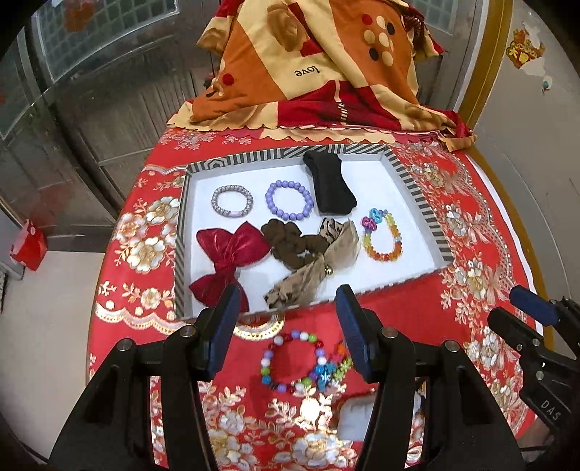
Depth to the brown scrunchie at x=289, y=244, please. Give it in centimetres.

It's 25.1 centimetres away.

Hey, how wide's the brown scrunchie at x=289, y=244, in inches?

About 1.7 inches, judging by the image.

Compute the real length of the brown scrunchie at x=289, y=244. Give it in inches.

Probably 2.7 inches.

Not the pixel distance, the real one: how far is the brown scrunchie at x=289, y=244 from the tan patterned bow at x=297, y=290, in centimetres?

I get 6.0 centimetres.

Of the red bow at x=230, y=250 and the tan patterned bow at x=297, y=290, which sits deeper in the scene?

The red bow is more distant.

